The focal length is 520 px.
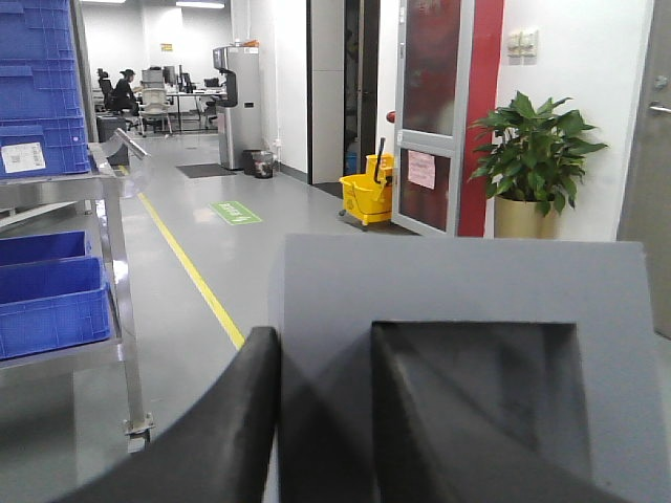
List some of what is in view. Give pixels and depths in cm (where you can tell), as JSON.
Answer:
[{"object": "potted plant", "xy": [535, 157], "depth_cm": 246.9}, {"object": "glass door", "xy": [430, 110]}, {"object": "yellow mop bucket", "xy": [367, 198], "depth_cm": 371.2}]

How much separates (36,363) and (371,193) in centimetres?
259.2

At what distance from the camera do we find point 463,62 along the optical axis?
292.9cm

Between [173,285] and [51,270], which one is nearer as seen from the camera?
[51,270]

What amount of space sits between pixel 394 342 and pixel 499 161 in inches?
103.23

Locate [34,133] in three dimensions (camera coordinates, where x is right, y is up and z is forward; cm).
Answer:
(-81.4, 26.4, 146.1)

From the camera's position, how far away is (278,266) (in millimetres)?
131

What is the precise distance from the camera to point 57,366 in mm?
1449

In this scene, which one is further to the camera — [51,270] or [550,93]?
[550,93]

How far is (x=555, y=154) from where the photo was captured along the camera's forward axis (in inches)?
99.90

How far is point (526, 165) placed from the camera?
246.0 centimetres

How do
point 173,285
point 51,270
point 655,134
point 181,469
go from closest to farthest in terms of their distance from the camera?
point 181,469 → point 51,270 → point 655,134 → point 173,285

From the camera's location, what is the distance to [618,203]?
7.985ft

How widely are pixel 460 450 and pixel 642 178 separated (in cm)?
269.3

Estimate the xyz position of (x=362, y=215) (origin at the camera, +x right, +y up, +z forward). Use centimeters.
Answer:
(27.1, 9.3, 381.7)

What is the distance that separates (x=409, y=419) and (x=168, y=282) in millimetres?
2983

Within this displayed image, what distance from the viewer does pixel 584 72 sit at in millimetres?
2517

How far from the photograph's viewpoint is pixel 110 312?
1668 mm
